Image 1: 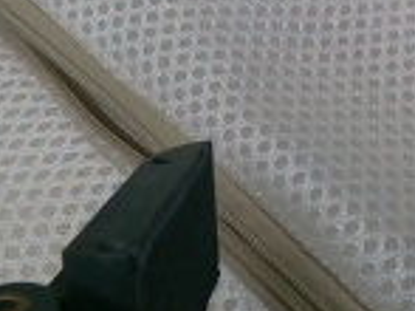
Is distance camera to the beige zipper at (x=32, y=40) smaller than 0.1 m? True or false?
False.
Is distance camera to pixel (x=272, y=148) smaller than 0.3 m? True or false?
True.
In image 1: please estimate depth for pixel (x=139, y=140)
Around 0.143 m.
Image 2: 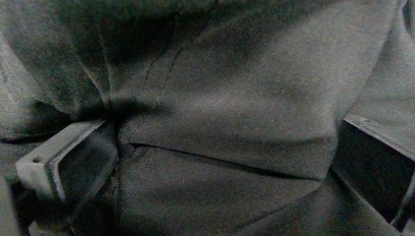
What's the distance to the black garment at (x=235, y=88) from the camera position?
Around 0.076 m.
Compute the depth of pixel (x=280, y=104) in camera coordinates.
Around 0.078 m.
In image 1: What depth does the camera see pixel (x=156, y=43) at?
Around 0.148 m.
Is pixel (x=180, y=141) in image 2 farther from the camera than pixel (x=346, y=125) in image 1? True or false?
False.
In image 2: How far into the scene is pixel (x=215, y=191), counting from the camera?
Around 0.086 m.
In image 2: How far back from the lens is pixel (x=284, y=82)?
Around 0.075 m.
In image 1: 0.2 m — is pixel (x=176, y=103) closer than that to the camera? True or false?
True.
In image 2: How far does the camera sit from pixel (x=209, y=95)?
Around 0.077 m.
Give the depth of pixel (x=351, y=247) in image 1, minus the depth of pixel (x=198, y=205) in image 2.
0.038 m.
